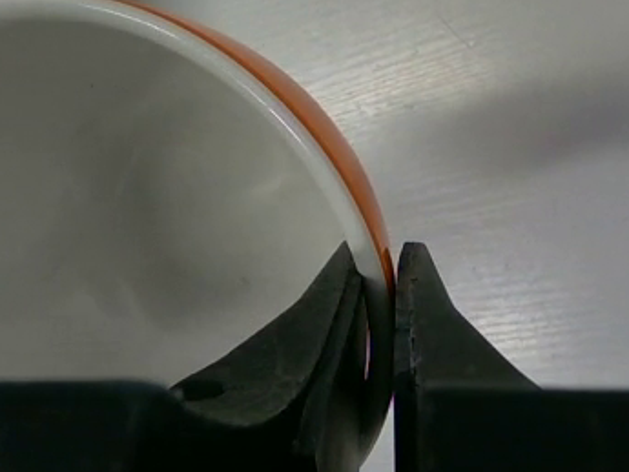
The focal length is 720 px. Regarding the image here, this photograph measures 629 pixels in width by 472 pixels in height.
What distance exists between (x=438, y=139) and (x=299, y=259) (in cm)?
14.6

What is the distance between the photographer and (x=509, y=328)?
0.305 m

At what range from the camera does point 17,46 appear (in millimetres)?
141

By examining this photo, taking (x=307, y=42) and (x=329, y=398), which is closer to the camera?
(x=329, y=398)

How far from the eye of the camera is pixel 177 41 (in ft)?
0.389

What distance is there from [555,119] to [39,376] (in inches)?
8.11

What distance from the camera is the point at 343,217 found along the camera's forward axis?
11.9 cm

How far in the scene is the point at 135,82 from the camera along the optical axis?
0.163 meters

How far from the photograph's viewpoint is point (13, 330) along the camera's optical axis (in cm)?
18.5

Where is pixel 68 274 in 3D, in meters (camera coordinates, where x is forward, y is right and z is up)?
(0.191, -0.061, -0.009)

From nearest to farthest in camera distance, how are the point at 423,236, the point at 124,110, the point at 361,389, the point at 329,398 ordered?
the point at 329,398, the point at 361,389, the point at 124,110, the point at 423,236

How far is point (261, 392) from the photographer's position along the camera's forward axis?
0.077m

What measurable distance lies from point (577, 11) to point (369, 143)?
106mm

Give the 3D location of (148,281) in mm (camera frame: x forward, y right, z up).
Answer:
(197, -43, -11)

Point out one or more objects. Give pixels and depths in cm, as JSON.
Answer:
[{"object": "orange bowl", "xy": [104, 194], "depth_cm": 18.8}]

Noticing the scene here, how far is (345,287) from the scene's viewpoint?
116mm

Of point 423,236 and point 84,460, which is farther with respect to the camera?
point 423,236

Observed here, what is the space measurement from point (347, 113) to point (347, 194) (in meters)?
0.210
